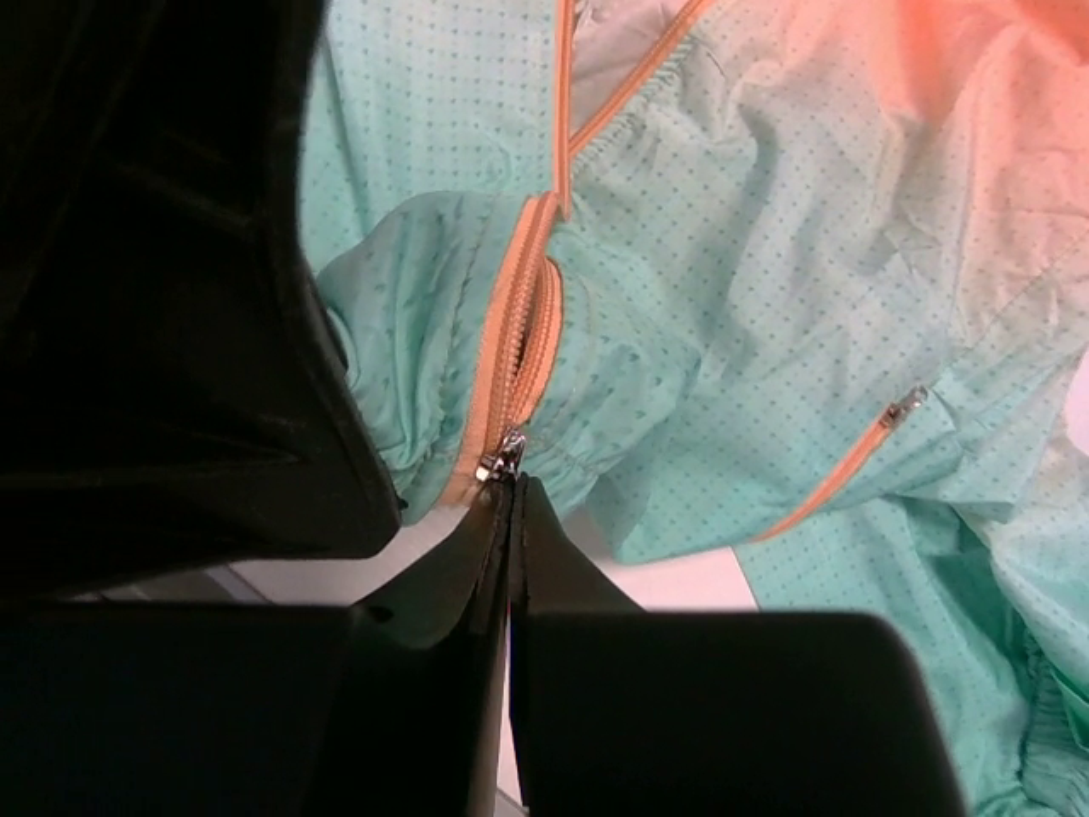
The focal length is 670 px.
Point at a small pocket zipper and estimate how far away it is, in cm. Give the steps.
Position in the image: (519, 341)
Edges: (482, 344), (553, 361)
Size in pixels = sqrt((553 - 482)**2 + (361 - 344)**2) = 73 px
True size ~ 1.6 cm
Depth = focal length * true size / size in pixels = 670 * 1.6 / 73 = 14.7 cm
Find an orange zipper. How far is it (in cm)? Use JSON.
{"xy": [678, 34], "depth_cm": 27.9}
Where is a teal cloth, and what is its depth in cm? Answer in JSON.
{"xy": [826, 222], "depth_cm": 27.0}
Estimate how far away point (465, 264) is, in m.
0.138
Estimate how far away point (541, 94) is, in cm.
27.6
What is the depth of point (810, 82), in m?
0.284
